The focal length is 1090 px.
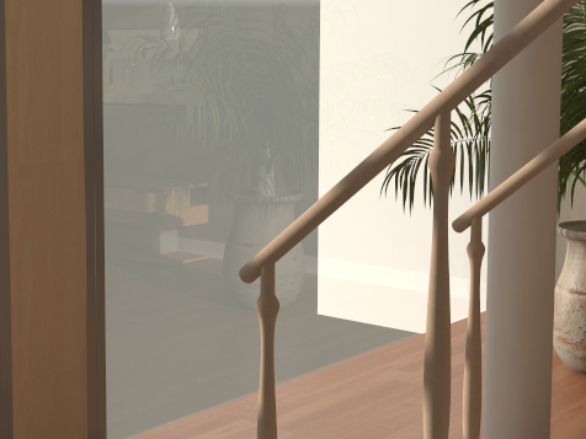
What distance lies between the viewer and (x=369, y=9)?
18.3 ft

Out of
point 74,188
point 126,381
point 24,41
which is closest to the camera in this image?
point 24,41

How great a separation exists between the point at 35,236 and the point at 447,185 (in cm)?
229

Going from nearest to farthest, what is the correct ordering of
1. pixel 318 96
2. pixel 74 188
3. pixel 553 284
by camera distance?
pixel 553 284, pixel 74 188, pixel 318 96

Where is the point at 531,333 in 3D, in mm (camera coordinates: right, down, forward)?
(710, 340, 3314)

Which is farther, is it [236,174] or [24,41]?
[236,174]

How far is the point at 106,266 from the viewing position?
14.1 ft

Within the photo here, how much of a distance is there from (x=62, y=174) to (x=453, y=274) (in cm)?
311

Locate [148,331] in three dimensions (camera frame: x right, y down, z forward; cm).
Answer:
(-60, 46, 452)

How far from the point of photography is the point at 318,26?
525 cm

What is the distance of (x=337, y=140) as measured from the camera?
5465mm

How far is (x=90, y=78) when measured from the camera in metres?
4.11

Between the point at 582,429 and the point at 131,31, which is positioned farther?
the point at 582,429

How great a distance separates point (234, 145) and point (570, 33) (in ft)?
5.80

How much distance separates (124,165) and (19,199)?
55 cm

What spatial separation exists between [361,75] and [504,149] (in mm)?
2385

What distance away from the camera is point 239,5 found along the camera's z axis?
15.7ft

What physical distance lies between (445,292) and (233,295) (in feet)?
9.55

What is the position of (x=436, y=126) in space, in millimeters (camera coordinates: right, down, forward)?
(267, -175, 2047)

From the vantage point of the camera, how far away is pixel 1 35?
3769mm

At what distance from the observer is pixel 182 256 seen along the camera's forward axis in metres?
4.64

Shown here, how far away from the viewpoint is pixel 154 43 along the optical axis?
4.39m
